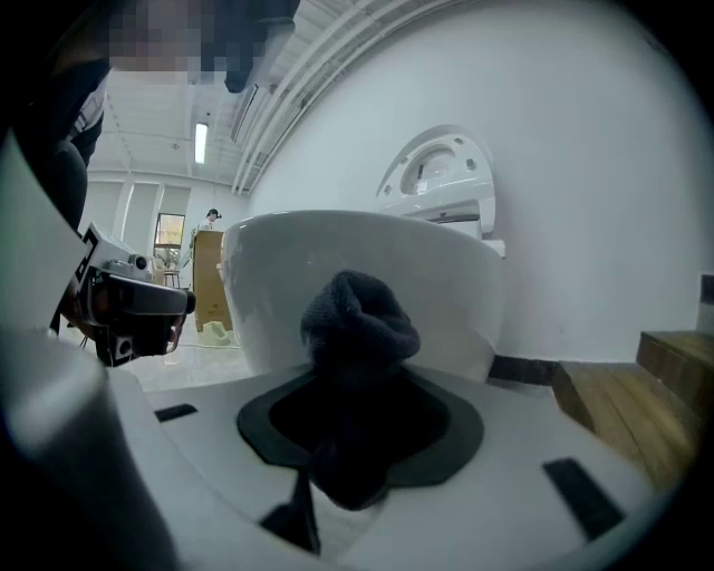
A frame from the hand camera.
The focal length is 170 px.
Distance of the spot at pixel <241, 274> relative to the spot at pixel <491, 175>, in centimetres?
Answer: 53.5 cm
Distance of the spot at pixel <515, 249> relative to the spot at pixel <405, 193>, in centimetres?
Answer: 41.9 cm
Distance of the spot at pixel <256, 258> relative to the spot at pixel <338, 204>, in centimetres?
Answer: 106.9 cm
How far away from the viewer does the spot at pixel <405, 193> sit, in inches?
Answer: 21.1 in
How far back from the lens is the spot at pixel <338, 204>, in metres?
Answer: 1.064 m
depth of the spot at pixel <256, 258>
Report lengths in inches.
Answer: 4.8 in
